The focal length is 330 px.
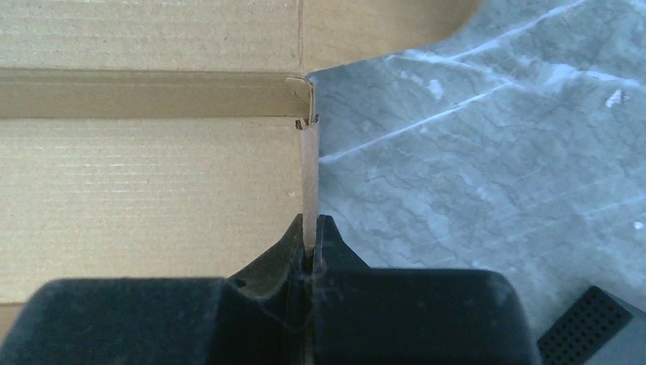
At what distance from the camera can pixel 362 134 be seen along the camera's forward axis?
0.150 m

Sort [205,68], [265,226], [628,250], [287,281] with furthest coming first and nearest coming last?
[628,250], [265,226], [205,68], [287,281]

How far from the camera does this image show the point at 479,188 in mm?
164

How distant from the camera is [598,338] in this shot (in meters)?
0.177

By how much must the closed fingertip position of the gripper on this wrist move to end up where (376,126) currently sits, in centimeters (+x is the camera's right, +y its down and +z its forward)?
(2.7, -4.3, 0.0)

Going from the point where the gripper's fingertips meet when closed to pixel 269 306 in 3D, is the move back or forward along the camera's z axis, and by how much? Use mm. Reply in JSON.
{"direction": "back", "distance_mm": 105}

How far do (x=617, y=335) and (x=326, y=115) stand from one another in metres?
0.189

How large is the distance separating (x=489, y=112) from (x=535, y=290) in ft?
0.371

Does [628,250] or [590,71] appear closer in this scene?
[590,71]

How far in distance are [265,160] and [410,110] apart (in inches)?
2.68

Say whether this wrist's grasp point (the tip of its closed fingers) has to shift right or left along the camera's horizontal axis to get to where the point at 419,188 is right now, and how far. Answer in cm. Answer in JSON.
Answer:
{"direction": "right", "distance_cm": 5.0}

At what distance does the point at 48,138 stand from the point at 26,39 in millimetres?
39

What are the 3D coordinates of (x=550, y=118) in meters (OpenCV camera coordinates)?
(0.104, -0.029, 0.153)

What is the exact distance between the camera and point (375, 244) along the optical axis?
0.563 ft

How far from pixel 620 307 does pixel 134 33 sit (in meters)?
0.267

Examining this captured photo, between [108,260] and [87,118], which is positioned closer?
[87,118]

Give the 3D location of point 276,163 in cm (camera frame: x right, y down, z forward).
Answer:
(-2.3, -0.8, 14.7)

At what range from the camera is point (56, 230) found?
0.502ft

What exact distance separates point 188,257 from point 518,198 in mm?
167

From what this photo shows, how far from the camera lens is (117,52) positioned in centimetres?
12.9

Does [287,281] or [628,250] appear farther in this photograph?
[628,250]

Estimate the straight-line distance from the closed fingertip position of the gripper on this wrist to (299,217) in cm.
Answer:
1.6

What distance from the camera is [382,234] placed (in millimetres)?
170

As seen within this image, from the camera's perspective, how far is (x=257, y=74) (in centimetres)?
13.3

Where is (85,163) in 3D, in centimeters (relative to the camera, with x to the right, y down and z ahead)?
(-10.7, -0.8, 14.4)

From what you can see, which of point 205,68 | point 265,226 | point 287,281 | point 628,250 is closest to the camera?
point 287,281

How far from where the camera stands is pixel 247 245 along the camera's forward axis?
0.159 meters
